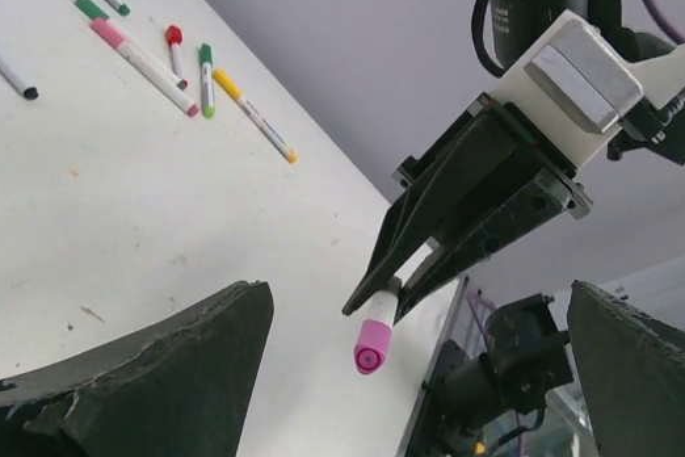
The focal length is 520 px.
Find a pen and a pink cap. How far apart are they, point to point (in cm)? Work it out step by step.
Pen: at (221, 75), depth ~ 60.3 cm
Pink cap: at (375, 336), depth ~ 20.1 cm
Gap across the image ~ 31.0 cm
Depth gap = 60.3 - 20.1 = 40.2 cm
Total distance = sqrt(gap across the image**2 + depth gap**2) = sqrt(31.0**2 + 40.2**2) = 50.8 cm
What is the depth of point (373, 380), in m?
0.47
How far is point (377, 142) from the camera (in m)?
0.79
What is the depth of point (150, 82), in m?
0.50
